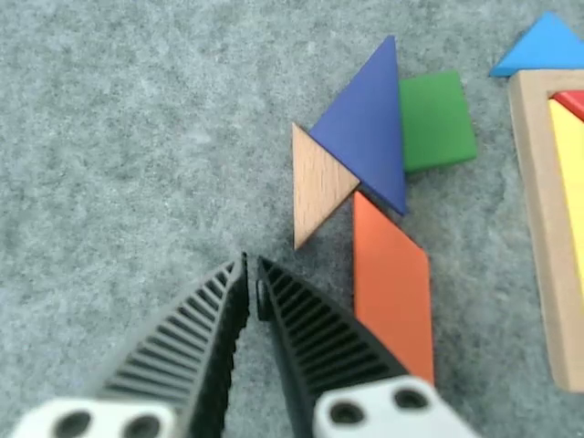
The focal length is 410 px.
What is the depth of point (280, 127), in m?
0.151
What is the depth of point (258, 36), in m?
0.162
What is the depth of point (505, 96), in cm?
15.6
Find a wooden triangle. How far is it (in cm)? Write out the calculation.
Location: (318, 182)
Edge pixels: (293, 185), (358, 184)
Span in pixels = sqrt((358 - 293)**2 + (185 - 184)**2) = 65 px
True span ~ 2.2 cm
Distance from the camera = focal length * true span / span in pixels = 410 * 2.2 / 65 = 13.9 cm
